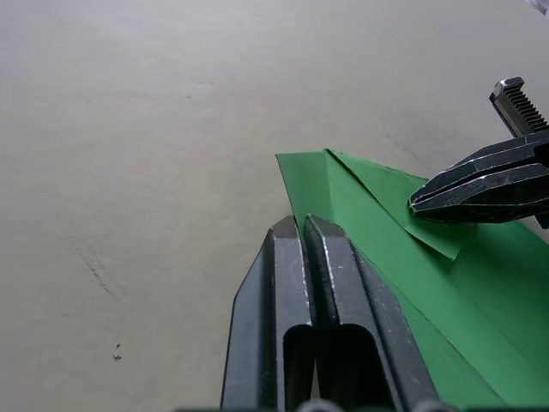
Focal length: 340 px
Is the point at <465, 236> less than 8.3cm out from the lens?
no

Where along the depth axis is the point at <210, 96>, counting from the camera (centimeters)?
15.2cm

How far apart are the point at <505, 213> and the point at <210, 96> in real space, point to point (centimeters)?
13.6cm

